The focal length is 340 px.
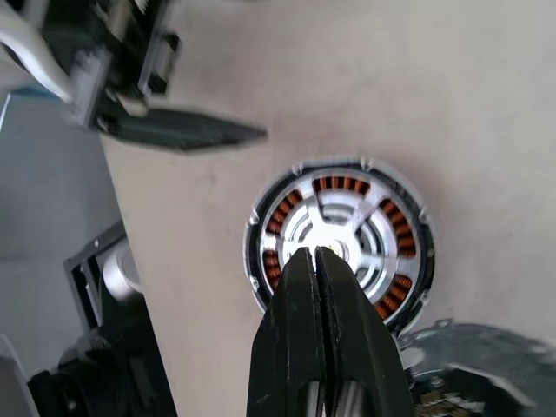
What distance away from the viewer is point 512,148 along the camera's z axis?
0.476ft

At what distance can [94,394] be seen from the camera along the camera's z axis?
0.318 meters

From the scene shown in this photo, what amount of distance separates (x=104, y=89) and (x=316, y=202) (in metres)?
0.098

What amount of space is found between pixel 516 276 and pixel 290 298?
4.52 inches

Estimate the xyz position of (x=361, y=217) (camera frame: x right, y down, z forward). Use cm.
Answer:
(3.5, 0.4, 13.6)

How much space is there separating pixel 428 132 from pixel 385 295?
0.274ft

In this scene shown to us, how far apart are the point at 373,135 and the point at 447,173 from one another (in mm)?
39

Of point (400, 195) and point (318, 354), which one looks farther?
point (400, 195)

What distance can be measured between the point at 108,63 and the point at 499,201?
173 mm

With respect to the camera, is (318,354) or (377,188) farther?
(377,188)

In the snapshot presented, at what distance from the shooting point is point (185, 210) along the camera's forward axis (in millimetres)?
218

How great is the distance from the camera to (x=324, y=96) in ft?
0.599

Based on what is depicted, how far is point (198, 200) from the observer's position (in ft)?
0.698

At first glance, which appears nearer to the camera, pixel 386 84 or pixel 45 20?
pixel 45 20

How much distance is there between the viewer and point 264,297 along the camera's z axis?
0.442 ft

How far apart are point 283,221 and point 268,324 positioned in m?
0.074

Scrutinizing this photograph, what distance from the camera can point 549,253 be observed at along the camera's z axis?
0.440ft

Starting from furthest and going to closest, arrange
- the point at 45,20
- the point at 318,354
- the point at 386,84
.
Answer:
1. the point at 386,84
2. the point at 45,20
3. the point at 318,354

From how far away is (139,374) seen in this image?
354mm

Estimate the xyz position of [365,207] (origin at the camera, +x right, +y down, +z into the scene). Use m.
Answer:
(0.037, 0.000, 0.136)

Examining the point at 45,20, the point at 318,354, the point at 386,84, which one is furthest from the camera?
the point at 386,84

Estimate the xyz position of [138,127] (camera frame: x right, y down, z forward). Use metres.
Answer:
(-0.056, -0.033, 0.143)

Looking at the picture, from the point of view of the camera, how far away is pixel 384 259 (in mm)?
128
